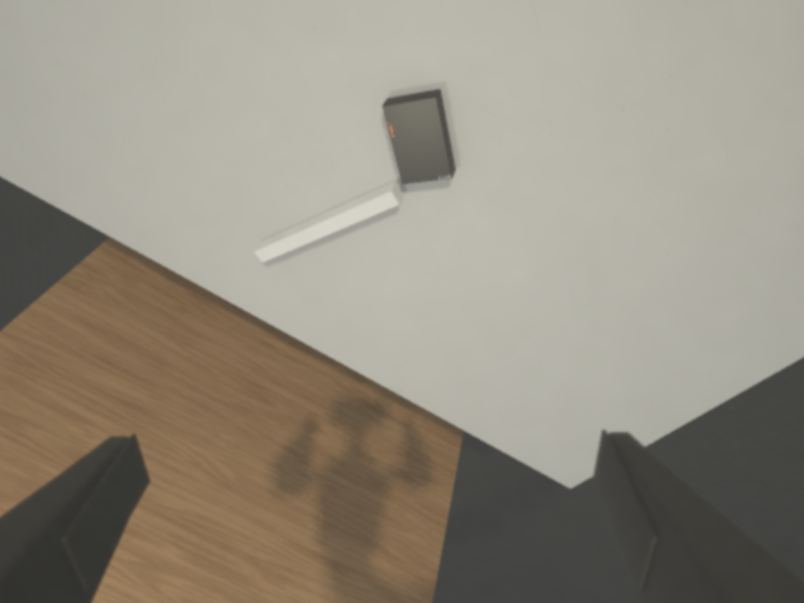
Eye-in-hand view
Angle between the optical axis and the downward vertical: 42 deg
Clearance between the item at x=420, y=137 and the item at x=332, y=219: 1.0 centimeters
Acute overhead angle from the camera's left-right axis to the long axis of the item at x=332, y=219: 31 deg
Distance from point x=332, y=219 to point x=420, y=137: 11.1 centimeters
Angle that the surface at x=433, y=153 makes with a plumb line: 90 deg
